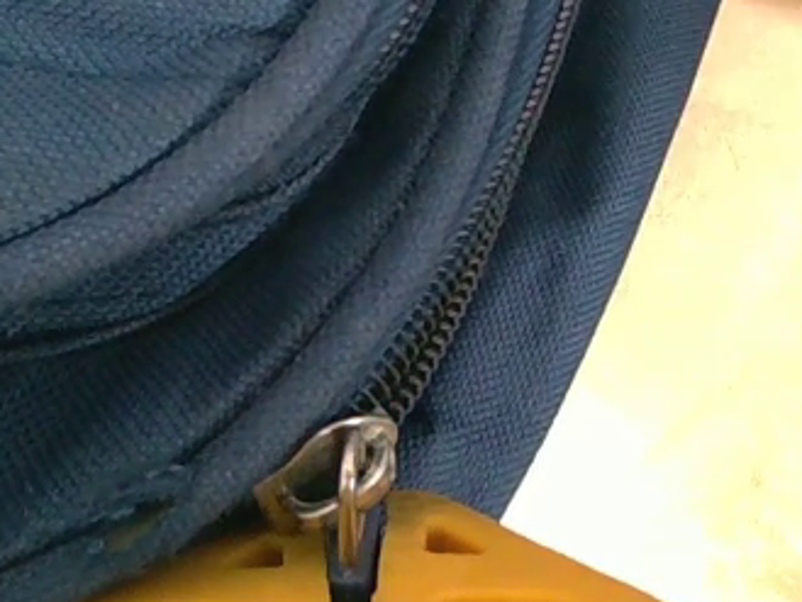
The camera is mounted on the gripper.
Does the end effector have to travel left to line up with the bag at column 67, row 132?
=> yes
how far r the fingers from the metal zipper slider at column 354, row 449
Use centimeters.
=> 2.3cm
